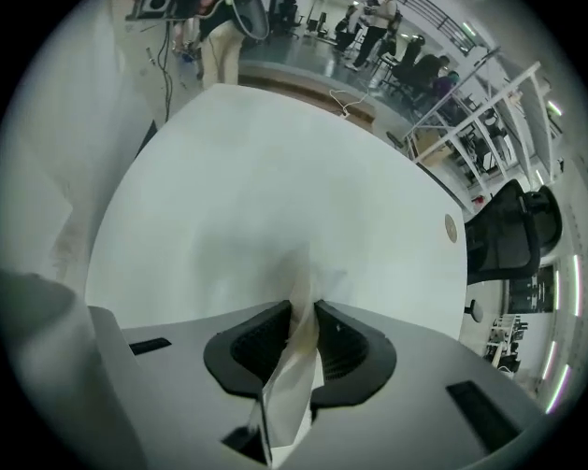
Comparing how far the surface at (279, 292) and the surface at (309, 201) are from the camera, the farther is the surface at (309, 201).
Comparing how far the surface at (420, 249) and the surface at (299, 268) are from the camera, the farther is the surface at (420, 249).
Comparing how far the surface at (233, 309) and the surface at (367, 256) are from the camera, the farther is the surface at (367, 256).
